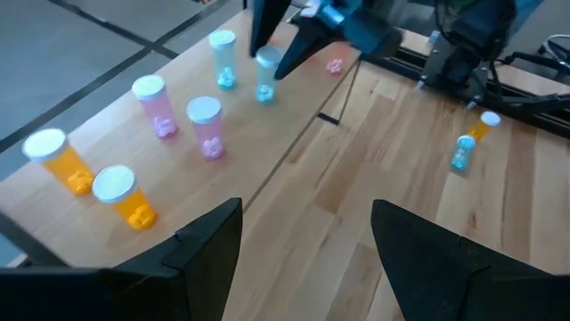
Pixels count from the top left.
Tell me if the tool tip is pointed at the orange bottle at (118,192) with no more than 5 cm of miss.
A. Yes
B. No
B.

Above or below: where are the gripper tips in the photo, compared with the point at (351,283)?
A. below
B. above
B.

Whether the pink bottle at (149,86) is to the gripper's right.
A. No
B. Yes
A.

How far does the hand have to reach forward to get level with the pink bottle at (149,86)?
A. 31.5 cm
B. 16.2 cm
B.

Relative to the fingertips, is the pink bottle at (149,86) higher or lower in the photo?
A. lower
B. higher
B.

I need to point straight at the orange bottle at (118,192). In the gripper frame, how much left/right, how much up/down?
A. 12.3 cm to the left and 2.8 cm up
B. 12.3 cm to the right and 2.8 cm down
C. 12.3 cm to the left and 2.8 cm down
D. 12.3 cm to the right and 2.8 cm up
C.

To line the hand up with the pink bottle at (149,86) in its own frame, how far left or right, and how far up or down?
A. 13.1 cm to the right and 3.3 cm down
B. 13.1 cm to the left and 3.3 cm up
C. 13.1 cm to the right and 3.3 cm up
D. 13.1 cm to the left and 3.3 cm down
B.

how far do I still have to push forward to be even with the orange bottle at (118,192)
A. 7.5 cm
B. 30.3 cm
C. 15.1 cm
A.

